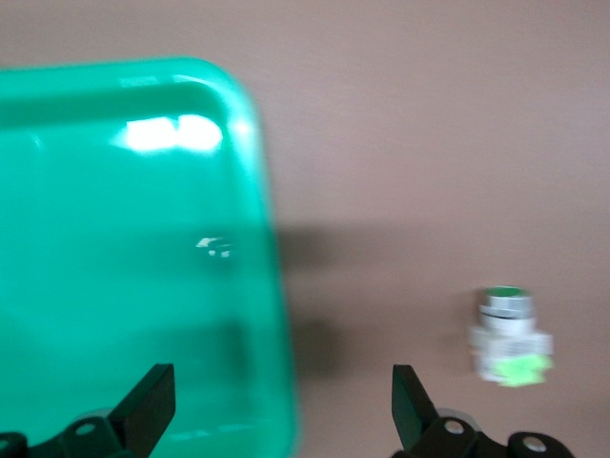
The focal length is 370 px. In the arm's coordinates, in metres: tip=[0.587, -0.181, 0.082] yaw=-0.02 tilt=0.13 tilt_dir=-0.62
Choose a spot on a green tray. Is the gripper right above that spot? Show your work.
Green tray: pixel (138, 258)
Going straight down, the gripper lands at: (280, 321)
Error right in the picture ≈ -0.089 m
Error up in the picture ≈ 0.036 m
Picture right, in the arm's axes = (cos(yaw), sin(yaw)) = (cos(-0.02), sin(-0.02)) = (1.000, -0.020)
Picture up, in the arm's axes = (-sin(yaw), cos(yaw)) = (0.020, 1.000)
Move = error right * picture right + error up * picture up = -0.089 * (1.000, -0.020) + 0.036 * (0.020, 1.000) = (-0.088, 0.038) m
New position = tip + move = (0.587, -0.181) + (-0.088, 0.038) = (0.499, -0.143) m
Length of the move = sqrt((-0.088)^2 + 0.038^2) = 0.096 m
Lined up (within 0.02 m)? 0.096 >= 0.02, so no
